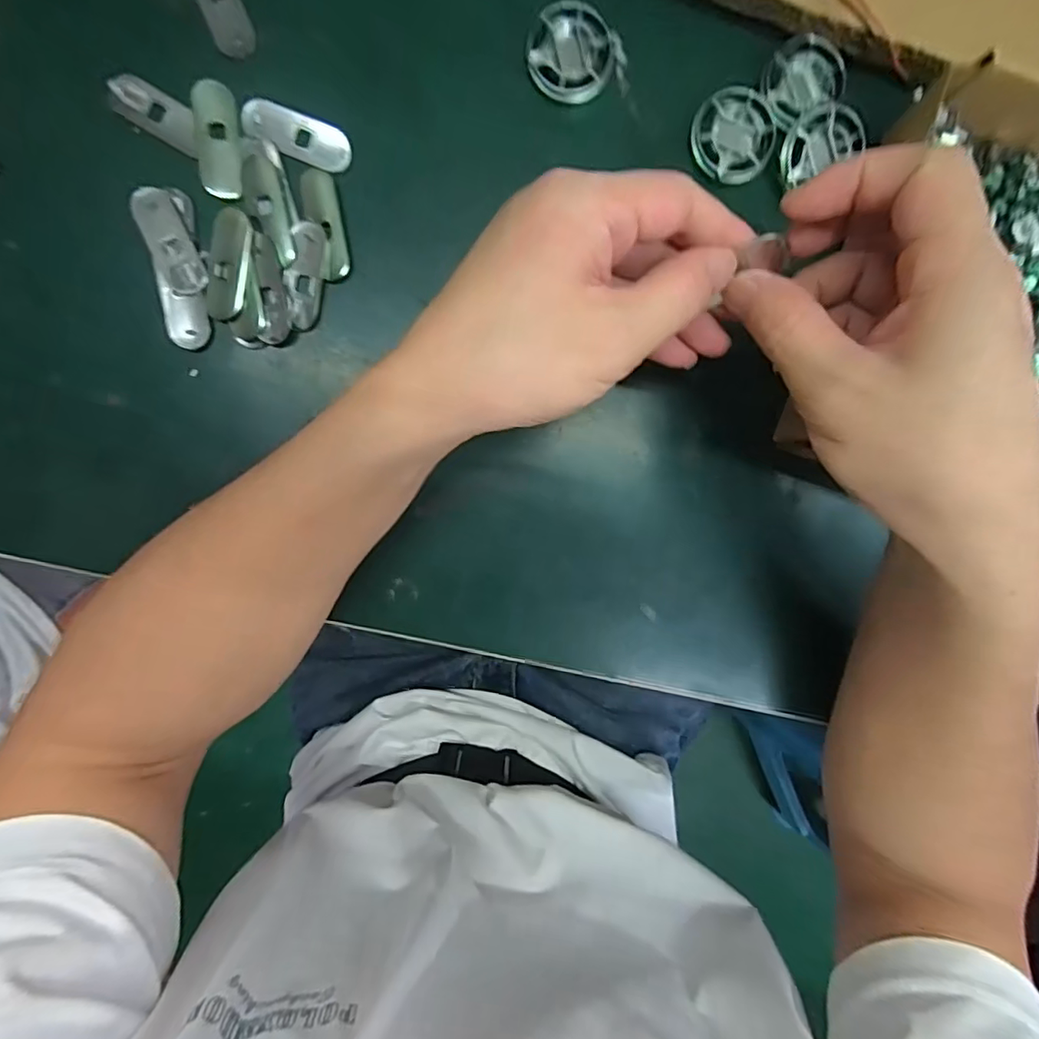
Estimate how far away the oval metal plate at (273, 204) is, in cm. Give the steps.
Edge pixels: (261, 139), (286, 268)
Physical size ≈ 6.3 cm
Size in the image = √((286 − 261)² + (268 − 139)²) = 131 px
Focal length ≈ 540 px
Distance from the camera = focal length × physical size / size in the image = 540 × 6.3 / 131 = 26.0 cm
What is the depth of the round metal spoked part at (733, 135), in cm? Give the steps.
Edge pixels: (734, 85), (734, 186)
Physical size ≈ 4.9 cm
Size in the image = 186 − 85 = 101 px
Distance from the camera = focal length × physical size / size in the image = 540 × 4.9 / 101 = 26.2 cm
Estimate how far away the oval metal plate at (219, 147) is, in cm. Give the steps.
Edge pixels: (211, 79), (224, 200)
Physical size ≈ 5.7 cm
Size in the image = √((224 − 211)² + (200 − 79)²) = 122 px
Distance from the camera = focal length × physical size / size in the image = 540 × 5.7 / 122 = 25.2 cm
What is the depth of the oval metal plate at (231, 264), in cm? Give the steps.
Edge pixels: (237, 208), (219, 322)
Physical size ≈ 5.5 cm
Size in the image = √((237 − 219)² + (322 − 208)²) = 115 px
Distance from the camera = focal length × physical size / size in the image = 540 × 5.5 / 115 = 25.8 cm
